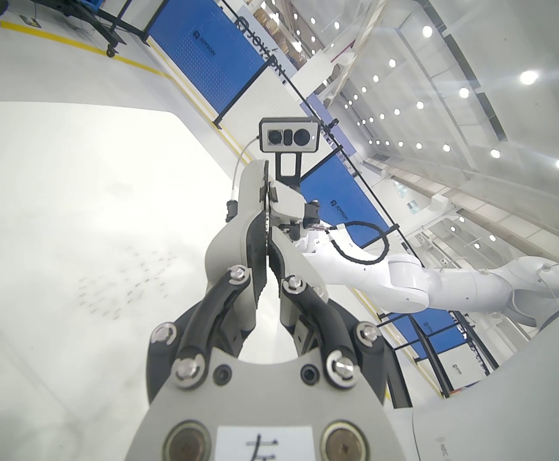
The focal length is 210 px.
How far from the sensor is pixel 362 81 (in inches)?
222.91

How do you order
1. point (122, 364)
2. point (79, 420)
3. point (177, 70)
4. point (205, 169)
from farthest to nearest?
point (177, 70), point (205, 169), point (122, 364), point (79, 420)

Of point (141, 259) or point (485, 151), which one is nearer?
point (141, 259)

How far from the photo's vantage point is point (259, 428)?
50mm

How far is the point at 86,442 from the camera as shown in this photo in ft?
0.523

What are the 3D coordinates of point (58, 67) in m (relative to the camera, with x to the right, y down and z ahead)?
(-1.443, -1.115, 1.233)

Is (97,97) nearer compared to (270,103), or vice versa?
(97,97)

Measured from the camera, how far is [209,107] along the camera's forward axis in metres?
3.049

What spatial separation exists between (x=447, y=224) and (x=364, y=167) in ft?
8.664

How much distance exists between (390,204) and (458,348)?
412.5 cm

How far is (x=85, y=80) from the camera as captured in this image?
1.396 metres

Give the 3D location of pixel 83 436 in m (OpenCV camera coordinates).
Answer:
(-0.167, 0.181, 0.160)

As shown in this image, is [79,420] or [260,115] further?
[260,115]

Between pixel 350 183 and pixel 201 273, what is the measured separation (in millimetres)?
3172

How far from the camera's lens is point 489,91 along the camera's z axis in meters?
3.090

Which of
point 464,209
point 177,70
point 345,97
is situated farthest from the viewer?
point 345,97

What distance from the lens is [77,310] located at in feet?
0.677

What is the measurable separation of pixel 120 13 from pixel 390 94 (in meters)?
5.752

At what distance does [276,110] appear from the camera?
288.9 centimetres

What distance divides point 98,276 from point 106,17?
3.534 m

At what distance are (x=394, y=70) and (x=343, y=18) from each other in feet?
5.692

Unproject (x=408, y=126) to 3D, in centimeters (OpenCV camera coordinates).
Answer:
(361.2, -281.2, 535.4)

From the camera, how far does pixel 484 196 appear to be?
14.429ft
